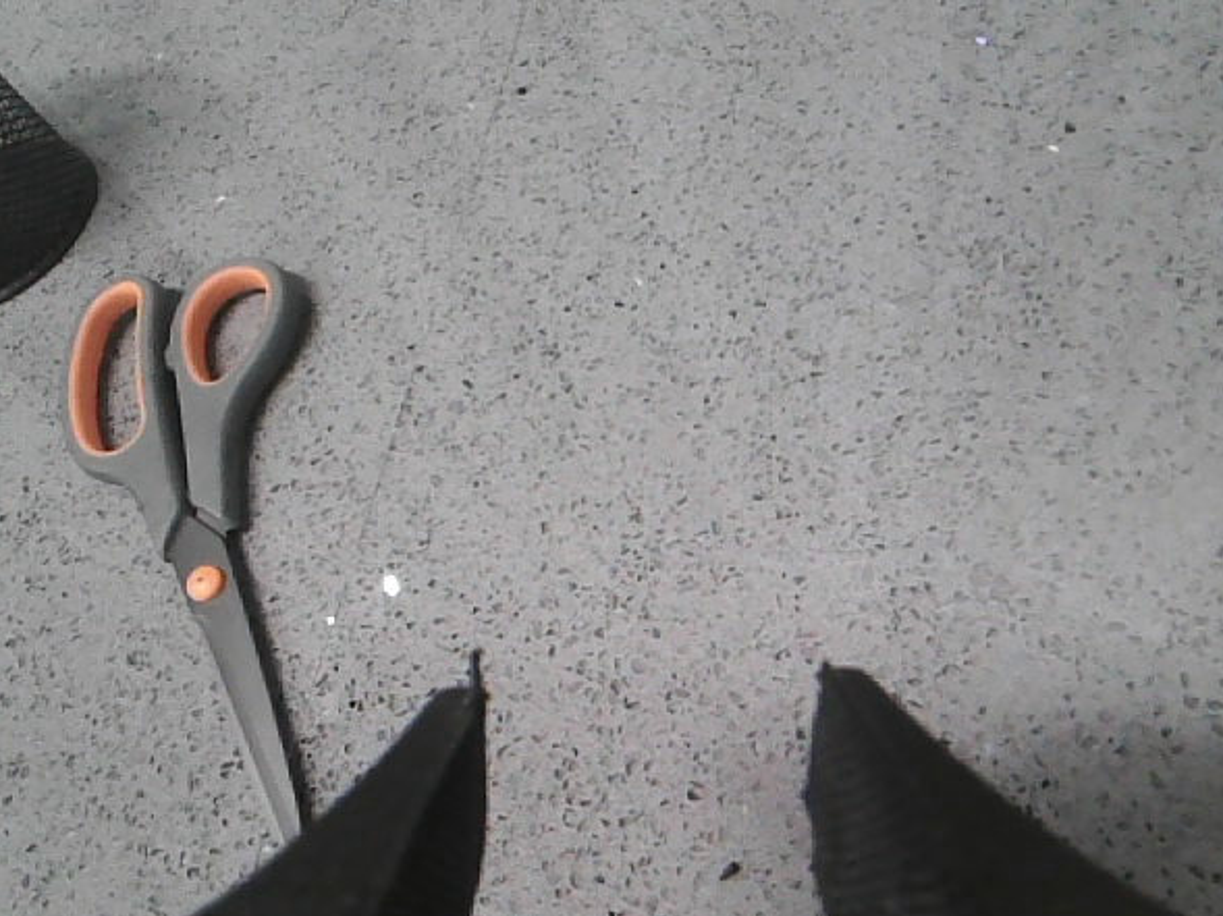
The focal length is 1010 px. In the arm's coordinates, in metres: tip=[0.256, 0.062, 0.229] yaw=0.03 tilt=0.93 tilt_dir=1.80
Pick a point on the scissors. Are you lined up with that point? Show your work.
Scissors: at (187, 509)
Spot straight below the gripper: (803, 900)
Offset right in the image ≈ -0.158 m
Offset up in the image ≈ 0.111 m
Image right, in the arm's axes = (cos(yaw), sin(yaw)) = (cos(0.03), sin(0.03)) = (1.000, 0.030)
Image up, in the arm's axes = (-sin(yaw), cos(yaw)) = (-0.030, 1.000)
Move = offset right · image right + offset up · image up = -0.158 · (1.000, 0.030) + 0.111 · (-0.030, 1.000) = (-0.161, 0.106) m
Target = tip + move = (0.256, 0.062) + (-0.161, 0.106) = (0.095, 0.168) m
Length of the move = √((-0.161)² + 0.106²) = 0.193 m
Lined up (within 0.02 m)? 0.193 ≥ 0.02, so no
